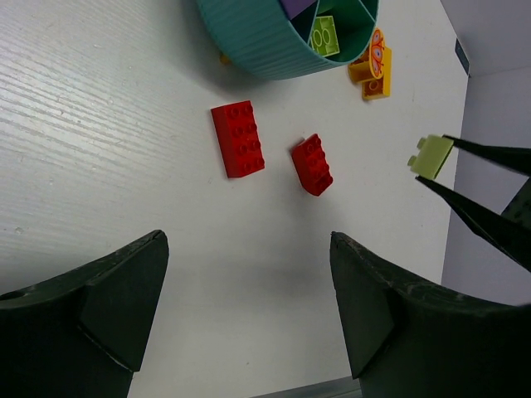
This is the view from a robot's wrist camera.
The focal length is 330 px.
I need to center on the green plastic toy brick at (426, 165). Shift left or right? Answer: Right.
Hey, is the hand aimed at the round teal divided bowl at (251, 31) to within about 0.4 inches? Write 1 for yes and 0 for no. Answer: 0
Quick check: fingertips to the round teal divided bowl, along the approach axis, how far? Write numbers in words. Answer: Six inches.
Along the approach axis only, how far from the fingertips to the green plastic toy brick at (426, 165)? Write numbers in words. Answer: Four inches.
